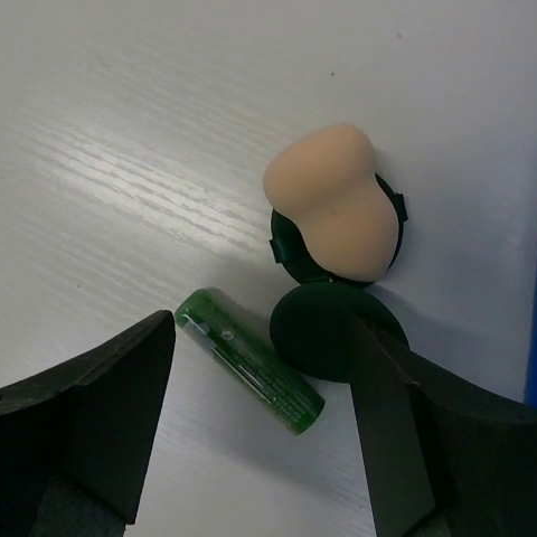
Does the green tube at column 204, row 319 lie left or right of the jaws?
My answer: left.

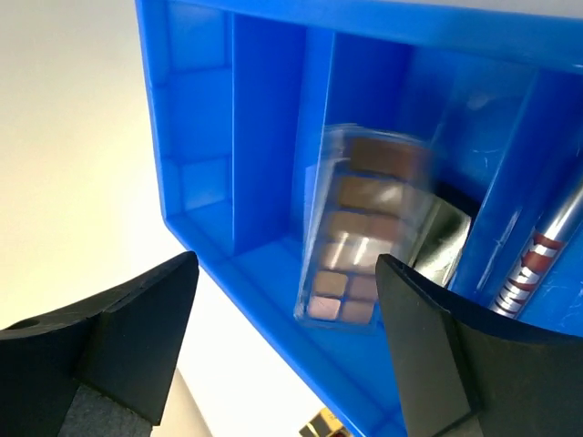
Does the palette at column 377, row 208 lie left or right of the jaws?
My answer: right.

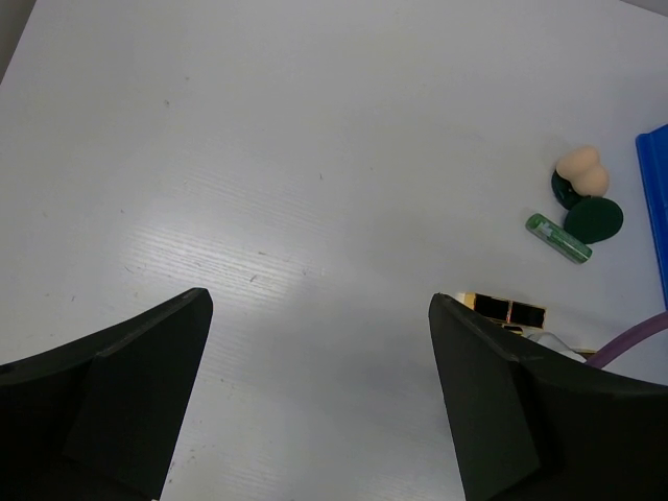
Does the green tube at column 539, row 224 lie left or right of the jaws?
My answer: right.

